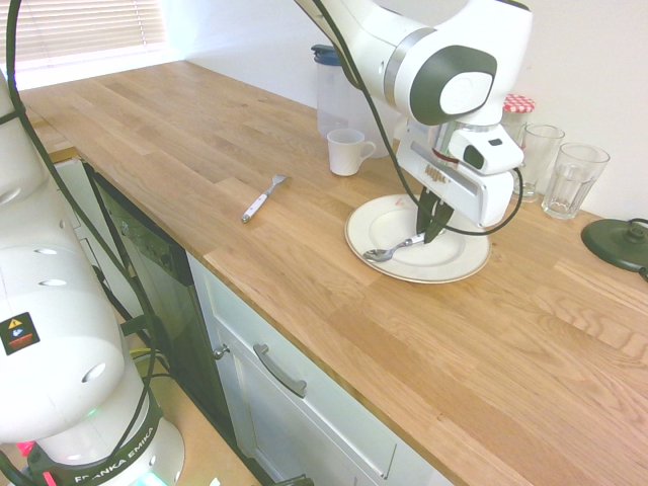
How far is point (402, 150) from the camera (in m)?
0.631
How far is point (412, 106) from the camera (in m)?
0.425
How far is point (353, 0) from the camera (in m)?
0.428
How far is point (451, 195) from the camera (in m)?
0.564
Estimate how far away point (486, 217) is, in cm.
51.7
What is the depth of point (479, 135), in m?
0.495
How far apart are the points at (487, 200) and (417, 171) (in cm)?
13.7
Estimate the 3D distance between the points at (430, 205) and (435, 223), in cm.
2.9
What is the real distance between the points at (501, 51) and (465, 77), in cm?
6.7
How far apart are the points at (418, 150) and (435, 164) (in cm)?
4.2
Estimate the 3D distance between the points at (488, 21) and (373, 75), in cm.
12.8
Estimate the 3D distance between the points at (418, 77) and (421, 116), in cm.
4.4
